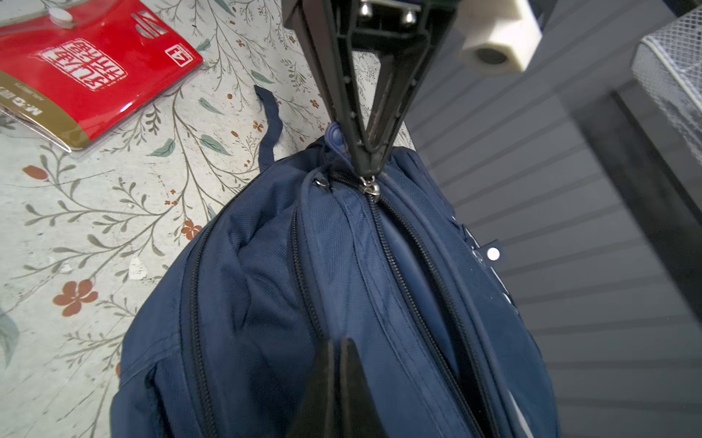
What's the 3D distance the closed zip at (x=399, y=265) to the spot at pixel (x=557, y=134) (cm)?
Answer: 53.1 centimeters.
What's the 3D distance the red gold-ended pack at (x=87, y=72) to the spot at pixel (x=103, y=327) (cm)?
Answer: 17.7 centimeters.
What's the 3D distance the spot at pixel (x=237, y=148) to the spot at pixel (x=344, y=364) (cm)?
Answer: 24.1 centimeters.
